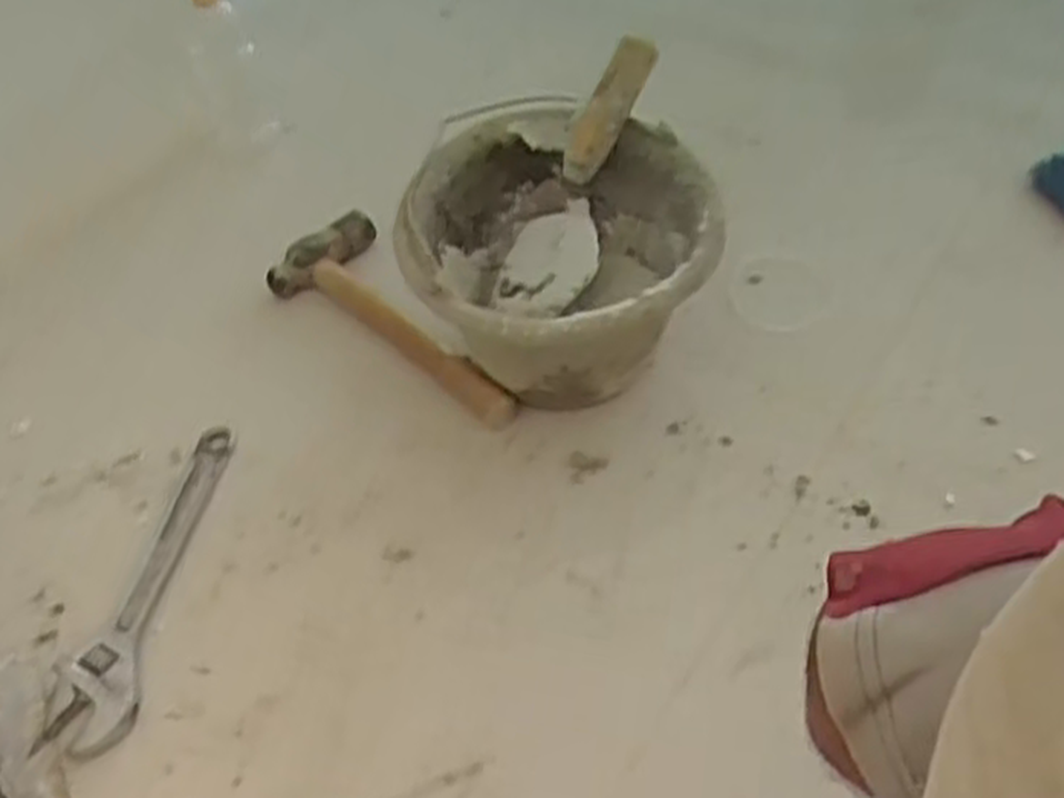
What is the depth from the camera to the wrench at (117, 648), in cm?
86.8
